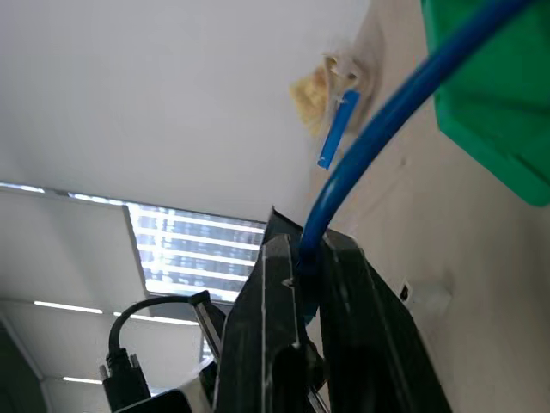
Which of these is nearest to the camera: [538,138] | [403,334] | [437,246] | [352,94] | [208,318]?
[403,334]

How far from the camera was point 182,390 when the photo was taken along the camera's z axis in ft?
0.647

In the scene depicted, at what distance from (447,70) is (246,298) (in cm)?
5.7

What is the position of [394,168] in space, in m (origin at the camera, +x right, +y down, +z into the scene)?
(0.144, -0.045, 0.396)

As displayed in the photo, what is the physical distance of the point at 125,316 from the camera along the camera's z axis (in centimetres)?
25.7

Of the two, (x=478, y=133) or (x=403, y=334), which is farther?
(x=478, y=133)

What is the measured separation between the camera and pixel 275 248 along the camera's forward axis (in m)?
0.080

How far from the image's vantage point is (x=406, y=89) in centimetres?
6.2

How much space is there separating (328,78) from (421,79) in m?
0.477

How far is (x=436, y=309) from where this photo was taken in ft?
0.888

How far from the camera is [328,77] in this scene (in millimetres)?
502

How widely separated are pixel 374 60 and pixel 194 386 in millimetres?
505

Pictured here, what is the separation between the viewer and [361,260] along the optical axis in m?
0.072

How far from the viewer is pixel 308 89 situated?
55.7cm

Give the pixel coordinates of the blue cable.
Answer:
(361, 155)

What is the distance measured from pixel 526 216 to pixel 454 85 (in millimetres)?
95

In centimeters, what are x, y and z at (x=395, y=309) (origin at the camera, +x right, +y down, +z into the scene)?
(2.4, 2.0, 6.6)

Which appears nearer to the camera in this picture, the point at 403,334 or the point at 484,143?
the point at 403,334
